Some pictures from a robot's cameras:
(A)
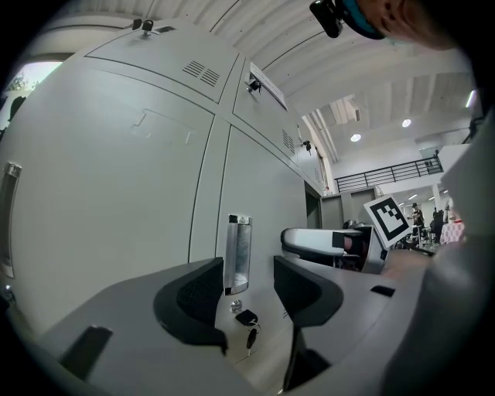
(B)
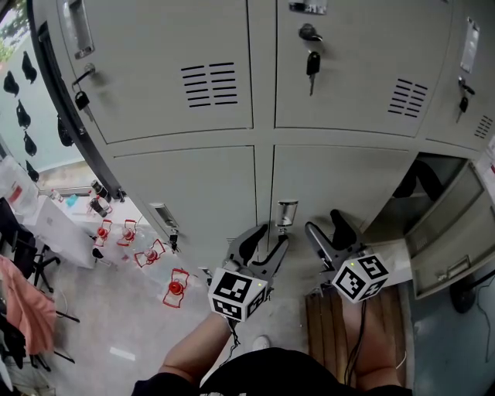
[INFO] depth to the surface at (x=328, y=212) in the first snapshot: 0.484 metres
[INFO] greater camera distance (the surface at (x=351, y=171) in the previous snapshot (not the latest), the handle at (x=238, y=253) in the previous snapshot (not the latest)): The surface at (x=351, y=171) in the previous snapshot (not the latest)
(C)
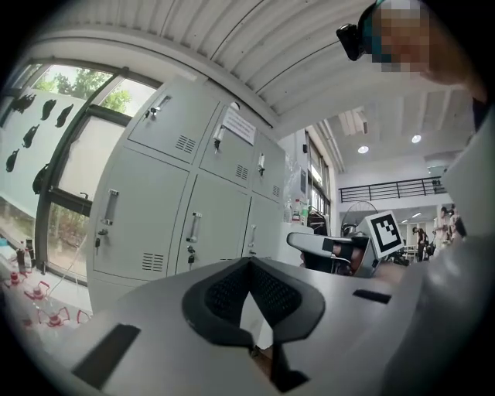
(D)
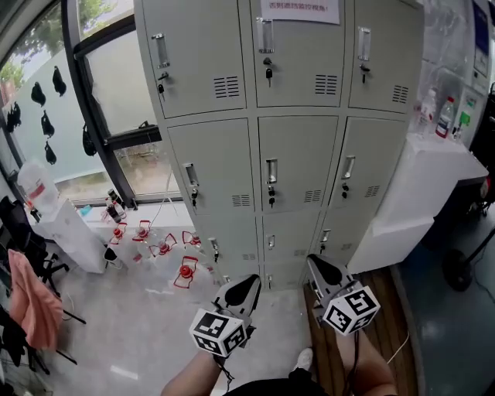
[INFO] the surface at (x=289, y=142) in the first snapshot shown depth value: 0.335 metres
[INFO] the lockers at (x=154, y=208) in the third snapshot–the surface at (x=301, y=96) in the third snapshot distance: 1.923 metres
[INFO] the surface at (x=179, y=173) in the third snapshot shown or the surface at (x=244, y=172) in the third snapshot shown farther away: The surface at (x=244, y=172) in the third snapshot shown
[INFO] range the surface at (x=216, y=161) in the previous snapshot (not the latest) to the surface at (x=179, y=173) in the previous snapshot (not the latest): 0.168 metres
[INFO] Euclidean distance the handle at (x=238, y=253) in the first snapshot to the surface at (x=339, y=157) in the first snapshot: 7.452 metres
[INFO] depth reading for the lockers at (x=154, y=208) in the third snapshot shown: 0.326 metres
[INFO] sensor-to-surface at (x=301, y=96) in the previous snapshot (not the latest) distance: 1.182 metres
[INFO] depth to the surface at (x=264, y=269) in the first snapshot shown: 0.170 metres
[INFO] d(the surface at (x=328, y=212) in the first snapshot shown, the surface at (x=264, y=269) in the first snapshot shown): 0.478 metres
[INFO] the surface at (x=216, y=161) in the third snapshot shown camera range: 0.494 metres
